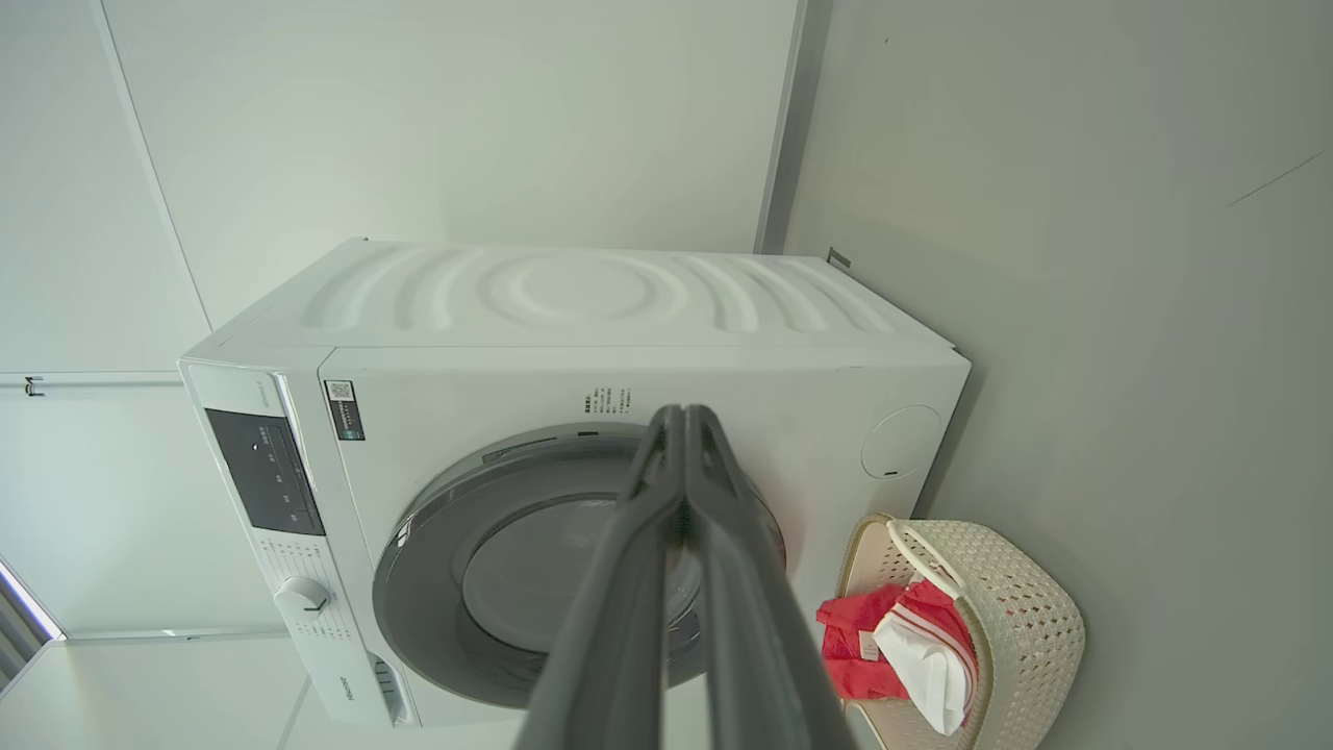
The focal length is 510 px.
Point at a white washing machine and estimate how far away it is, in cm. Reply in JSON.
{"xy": [428, 394], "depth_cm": 49.4}
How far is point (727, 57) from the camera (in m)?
0.966
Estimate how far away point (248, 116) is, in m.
0.894
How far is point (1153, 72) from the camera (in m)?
0.422
